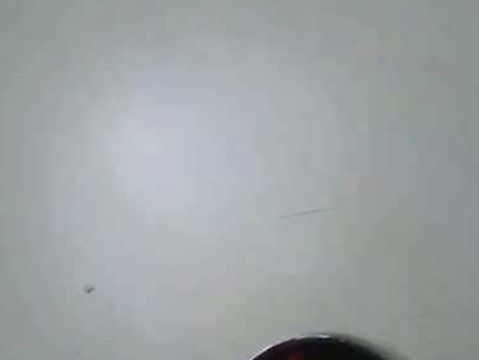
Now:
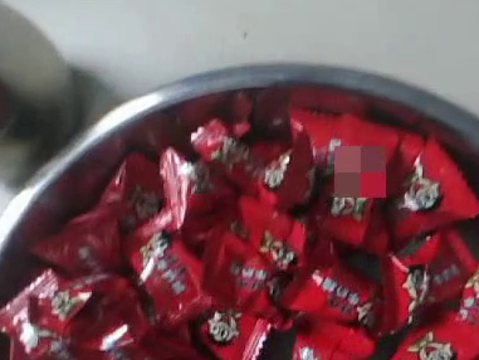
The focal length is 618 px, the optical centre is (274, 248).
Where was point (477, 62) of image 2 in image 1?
out of view
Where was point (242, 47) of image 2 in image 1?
out of view
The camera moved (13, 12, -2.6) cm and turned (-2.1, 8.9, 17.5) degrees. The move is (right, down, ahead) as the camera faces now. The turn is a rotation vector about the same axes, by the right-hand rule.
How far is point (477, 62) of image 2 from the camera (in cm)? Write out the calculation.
In image 1: out of view, so can't triangulate
Estimated depth ≈ 23.8 cm
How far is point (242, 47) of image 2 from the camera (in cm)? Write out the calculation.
In image 1: out of view, so can't triangulate
Estimated depth ≈ 26.3 cm
